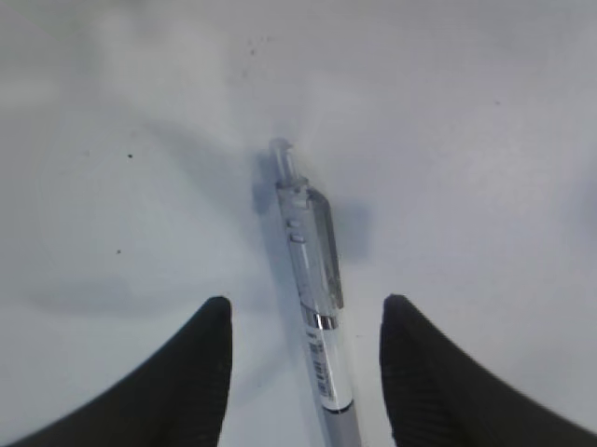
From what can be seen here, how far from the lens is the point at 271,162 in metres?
0.15

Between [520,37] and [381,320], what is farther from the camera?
[381,320]

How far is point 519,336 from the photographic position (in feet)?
0.54

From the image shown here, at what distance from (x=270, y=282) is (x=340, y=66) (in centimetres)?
7.5

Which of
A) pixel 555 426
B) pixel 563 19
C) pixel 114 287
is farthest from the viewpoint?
pixel 114 287

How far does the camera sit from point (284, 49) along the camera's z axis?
0.14 metres

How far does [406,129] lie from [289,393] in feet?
0.34

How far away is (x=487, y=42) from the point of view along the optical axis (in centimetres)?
13.6

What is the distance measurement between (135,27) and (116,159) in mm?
40

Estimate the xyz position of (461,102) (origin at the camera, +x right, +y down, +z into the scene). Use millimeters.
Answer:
(50, -32, 141)

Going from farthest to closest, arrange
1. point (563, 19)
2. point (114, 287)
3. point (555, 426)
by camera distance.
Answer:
point (114, 287) > point (563, 19) > point (555, 426)

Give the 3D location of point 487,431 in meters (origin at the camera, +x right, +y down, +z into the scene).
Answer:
(0.026, 0.031, 0.064)

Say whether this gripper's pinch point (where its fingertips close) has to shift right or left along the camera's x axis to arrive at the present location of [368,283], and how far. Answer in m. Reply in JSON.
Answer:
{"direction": "right", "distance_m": 0.022}

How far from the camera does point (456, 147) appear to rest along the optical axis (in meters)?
0.14

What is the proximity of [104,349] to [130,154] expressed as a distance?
73mm

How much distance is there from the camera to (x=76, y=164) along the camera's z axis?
0.15 m

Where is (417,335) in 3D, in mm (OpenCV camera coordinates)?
(24, 26, 95)

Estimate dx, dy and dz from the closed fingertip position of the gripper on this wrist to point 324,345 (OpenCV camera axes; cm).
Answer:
(0.6, 1.5, 3.5)

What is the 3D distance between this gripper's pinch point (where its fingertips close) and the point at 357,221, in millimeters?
45

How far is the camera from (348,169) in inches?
5.78

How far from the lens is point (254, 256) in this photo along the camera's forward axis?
15.5 centimetres

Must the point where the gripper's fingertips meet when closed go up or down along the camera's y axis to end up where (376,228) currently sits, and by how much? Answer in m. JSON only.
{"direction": "up", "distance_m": 0.025}

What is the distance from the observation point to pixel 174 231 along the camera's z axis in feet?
0.50

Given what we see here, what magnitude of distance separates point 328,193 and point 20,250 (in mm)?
105

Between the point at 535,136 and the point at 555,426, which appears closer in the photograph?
the point at 555,426

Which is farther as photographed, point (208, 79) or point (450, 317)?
point (450, 317)

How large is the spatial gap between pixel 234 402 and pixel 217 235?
2.62 inches
